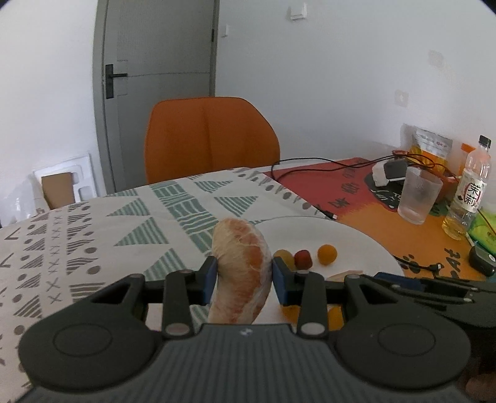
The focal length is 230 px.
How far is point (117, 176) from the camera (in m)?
1.464
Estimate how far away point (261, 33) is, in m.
1.027
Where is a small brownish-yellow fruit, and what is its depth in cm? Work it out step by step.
Position in the image: (326, 254)
Edge pixels: (317, 258), (336, 250)
Apparent size = sqrt((336 - 317)^2 + (258 - 250)^2) = 21 px
Real size: about 2.5 cm
Depth = focal length * real size / apparent size = 230 * 2.5 / 21 = 27.4 cm
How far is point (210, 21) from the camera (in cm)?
129.2
